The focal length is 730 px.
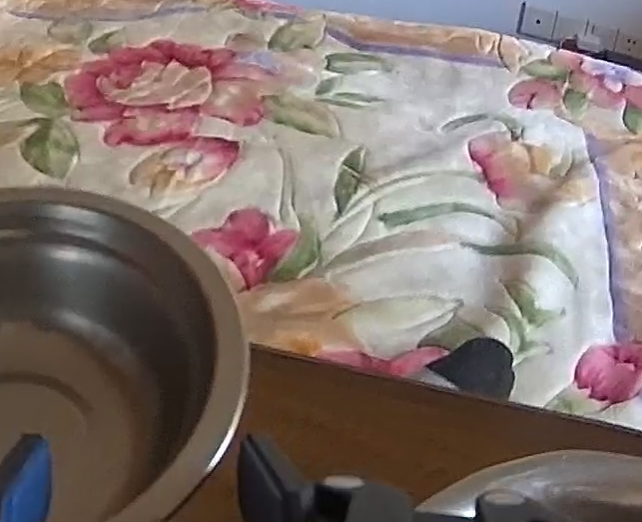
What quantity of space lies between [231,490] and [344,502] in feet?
0.286

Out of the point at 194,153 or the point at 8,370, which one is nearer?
the point at 8,370

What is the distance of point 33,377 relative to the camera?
17.6 centimetres

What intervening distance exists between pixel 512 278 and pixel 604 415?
0.550ft

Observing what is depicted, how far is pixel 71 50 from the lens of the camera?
3.158 ft

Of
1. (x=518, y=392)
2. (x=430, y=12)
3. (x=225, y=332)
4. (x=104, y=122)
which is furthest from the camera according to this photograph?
(x=430, y=12)

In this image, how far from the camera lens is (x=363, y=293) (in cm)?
66.3

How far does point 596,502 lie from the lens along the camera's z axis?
6.07 inches

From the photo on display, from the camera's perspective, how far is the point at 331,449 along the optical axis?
20.2cm

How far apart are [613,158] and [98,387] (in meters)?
0.856

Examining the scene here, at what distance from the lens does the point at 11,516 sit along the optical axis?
0.095 meters

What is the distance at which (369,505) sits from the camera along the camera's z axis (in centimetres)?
9.5

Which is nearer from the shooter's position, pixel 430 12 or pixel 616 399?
pixel 616 399

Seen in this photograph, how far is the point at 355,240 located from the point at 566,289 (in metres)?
0.214

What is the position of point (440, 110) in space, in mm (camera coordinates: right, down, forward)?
(158, -190, 931)

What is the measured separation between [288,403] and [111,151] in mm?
629

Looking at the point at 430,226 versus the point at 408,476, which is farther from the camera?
the point at 430,226

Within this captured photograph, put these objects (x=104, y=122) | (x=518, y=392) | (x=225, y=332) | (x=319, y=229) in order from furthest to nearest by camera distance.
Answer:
1. (x=104, y=122)
2. (x=319, y=229)
3. (x=518, y=392)
4. (x=225, y=332)

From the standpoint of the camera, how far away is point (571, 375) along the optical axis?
62.3 cm

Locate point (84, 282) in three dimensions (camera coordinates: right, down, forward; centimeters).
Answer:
(-6.1, 0.6, 18.6)

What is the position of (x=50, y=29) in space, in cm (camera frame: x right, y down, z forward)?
(-39.2, -35.1, 101.6)

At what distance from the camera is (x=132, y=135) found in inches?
31.76

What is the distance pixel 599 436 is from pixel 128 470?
0.144m
